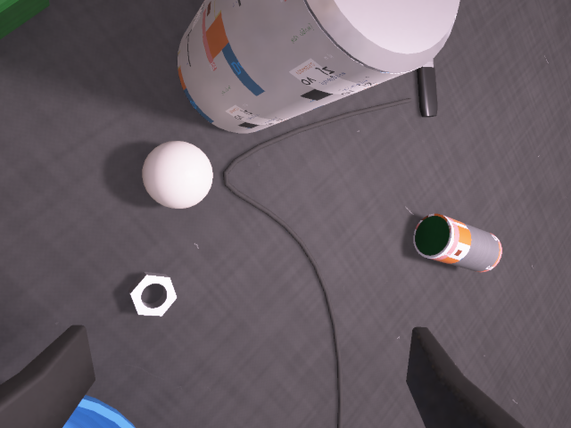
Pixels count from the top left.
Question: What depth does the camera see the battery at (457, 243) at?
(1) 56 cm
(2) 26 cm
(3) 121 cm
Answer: (2)

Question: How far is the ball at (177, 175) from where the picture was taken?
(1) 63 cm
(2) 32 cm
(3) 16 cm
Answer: (3)

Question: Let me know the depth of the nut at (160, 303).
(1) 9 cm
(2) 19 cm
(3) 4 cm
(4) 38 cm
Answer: (2)

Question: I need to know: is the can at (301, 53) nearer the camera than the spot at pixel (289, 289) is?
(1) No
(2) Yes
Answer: (2)

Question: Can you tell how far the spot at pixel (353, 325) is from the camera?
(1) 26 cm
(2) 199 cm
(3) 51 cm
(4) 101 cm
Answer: (1)

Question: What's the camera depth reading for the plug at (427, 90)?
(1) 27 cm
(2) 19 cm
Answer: (1)

